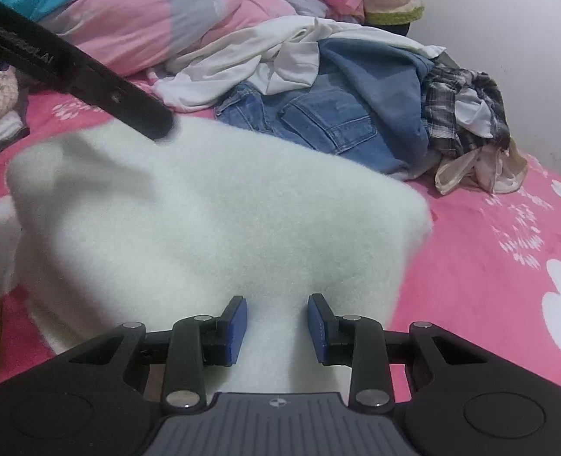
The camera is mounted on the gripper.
Report the depth value at the spot at x=59, y=2. In mm, please. Roughly is fine.
Depth: 312 millimeters.
In this image, which is closer: the spot at x=534, y=180 or the spot at x=521, y=33?
The spot at x=534, y=180 is the nearer one.
Please compare the spot at x=175, y=381 and the spot at x=481, y=15 and say which is nearer to the camera.
The spot at x=175, y=381 sits closer.
camera to the spot at x=292, y=121 distance pls
In mm, please. Roughly is fine.
That's 419 millimeters.
What's the spatial distance between the spot at x=59, y=2 and the spot at x=521, y=33 (mm)? Roughly is fine.
About 1910 millimeters.
Distance, the spot at x=534, y=180 to the spot at x=481, y=15 (mm)? Roughly is fine.
I'd say 1295 millimeters.
What's the z-distance of the spot at x=301, y=368 from the camera (mm)? Roughly is fine.
The spot at x=301, y=368 sits about 130 millimeters away.
I'd like to know the distance between the spot at x=292, y=121 and the spot at x=301, y=368. In mm, please. Roughly is fine.
I'd say 352 millimeters.
